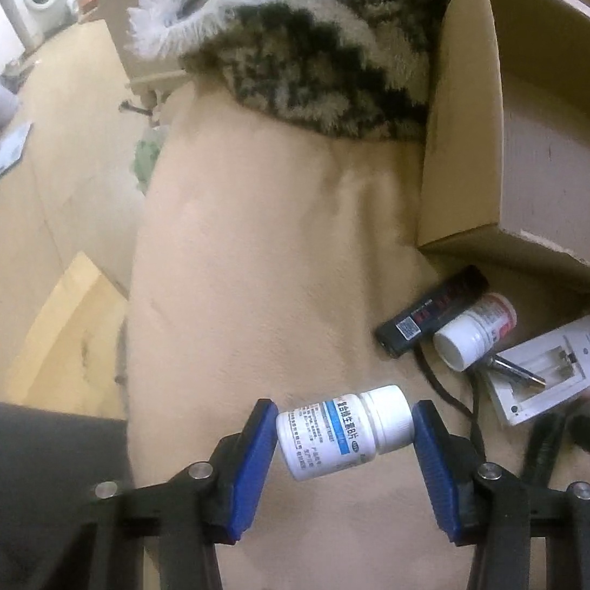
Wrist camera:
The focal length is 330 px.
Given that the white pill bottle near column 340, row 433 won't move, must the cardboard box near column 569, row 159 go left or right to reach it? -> Left
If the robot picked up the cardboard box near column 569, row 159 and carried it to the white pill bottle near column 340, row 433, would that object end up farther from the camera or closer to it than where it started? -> Closer
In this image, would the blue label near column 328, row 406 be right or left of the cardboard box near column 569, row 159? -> Left
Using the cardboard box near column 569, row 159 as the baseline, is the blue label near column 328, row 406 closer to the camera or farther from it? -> Closer
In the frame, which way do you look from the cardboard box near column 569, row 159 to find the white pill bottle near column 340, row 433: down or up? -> Down
